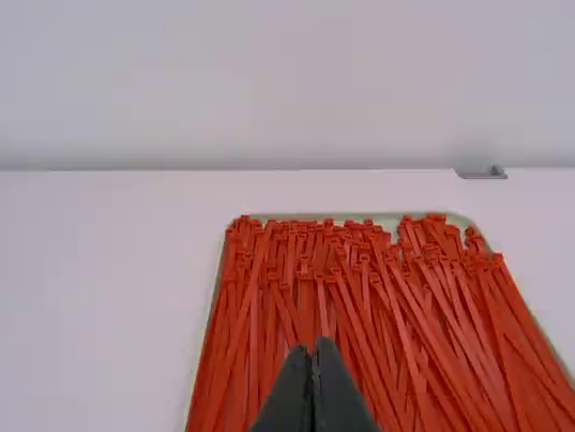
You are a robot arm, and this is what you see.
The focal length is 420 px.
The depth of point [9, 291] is 0.377 m.
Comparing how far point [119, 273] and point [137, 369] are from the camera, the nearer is point [137, 369].
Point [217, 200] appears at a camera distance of 0.499 m.
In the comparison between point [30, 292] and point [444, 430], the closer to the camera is point [444, 430].
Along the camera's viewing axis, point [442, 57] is 0.509 m out.
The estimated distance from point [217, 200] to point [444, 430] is 0.338 m.
